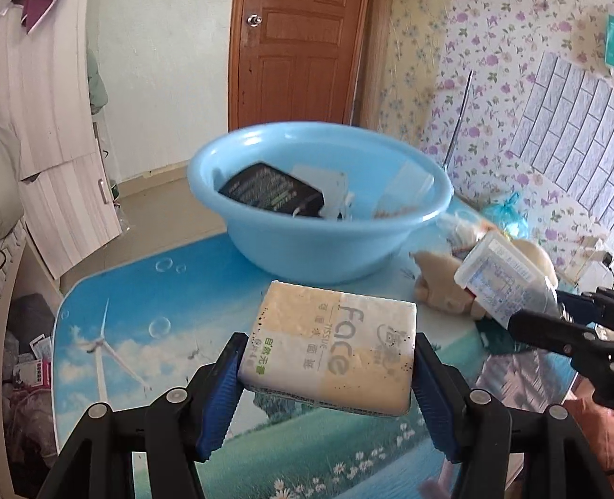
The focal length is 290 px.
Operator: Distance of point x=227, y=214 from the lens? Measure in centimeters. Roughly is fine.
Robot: 19
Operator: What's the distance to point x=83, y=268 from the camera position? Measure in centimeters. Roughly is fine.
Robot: 99
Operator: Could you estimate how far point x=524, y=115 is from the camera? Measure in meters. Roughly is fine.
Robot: 0.99
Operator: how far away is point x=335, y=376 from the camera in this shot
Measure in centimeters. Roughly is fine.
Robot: 9
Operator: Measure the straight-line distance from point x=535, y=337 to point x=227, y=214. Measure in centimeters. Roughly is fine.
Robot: 20
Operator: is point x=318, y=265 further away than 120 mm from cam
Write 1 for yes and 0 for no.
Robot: 1
